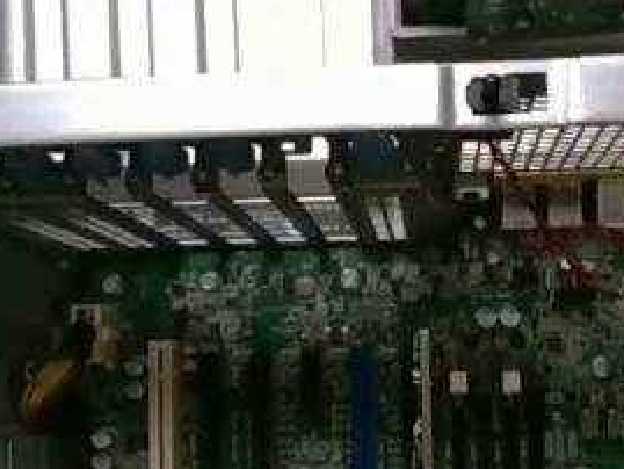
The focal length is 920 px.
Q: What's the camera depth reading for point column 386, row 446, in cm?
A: Around 36.5 centimeters.
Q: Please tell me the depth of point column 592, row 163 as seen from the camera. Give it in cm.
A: Around 33.3 centimeters.
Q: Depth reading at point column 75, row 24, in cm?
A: Around 43.2 centimeters.
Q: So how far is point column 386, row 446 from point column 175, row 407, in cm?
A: Around 8.8 centimeters.
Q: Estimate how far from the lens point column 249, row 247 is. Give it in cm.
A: Around 38.7 centimeters.
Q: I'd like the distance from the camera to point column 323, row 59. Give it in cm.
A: Around 41.5 centimeters.
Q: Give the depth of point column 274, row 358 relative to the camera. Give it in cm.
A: Around 37.8 centimeters.
